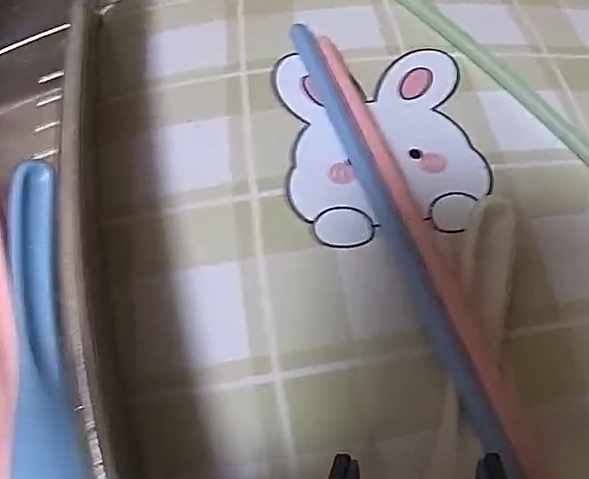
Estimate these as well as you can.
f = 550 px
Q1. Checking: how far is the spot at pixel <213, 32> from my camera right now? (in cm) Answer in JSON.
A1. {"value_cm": 23}

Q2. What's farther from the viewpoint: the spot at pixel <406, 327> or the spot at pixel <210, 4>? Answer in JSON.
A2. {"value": "spot at pixel <210, 4>"}

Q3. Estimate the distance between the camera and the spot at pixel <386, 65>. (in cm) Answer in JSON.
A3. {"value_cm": 21}

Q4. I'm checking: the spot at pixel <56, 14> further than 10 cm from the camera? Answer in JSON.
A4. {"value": true}

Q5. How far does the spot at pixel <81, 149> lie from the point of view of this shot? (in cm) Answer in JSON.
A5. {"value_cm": 15}

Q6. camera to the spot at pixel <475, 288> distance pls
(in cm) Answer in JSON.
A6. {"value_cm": 16}

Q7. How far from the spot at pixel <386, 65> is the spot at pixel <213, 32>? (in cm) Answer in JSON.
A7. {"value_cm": 8}

